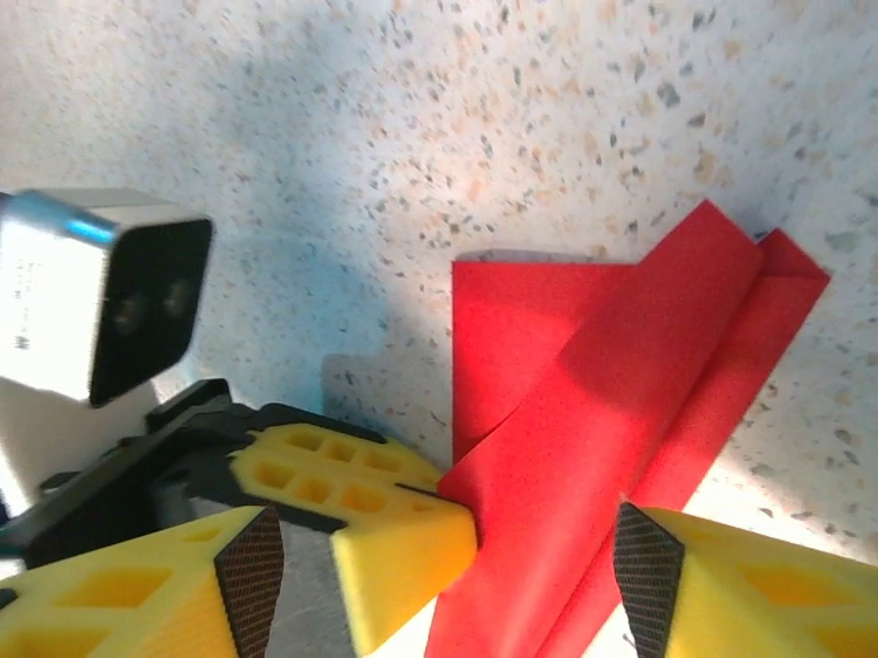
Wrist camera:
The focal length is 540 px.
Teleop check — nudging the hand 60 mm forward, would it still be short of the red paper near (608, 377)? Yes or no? no
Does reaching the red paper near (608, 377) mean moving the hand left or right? right
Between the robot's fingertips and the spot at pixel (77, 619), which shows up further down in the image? the spot at pixel (77, 619)
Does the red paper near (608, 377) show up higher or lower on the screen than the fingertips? higher
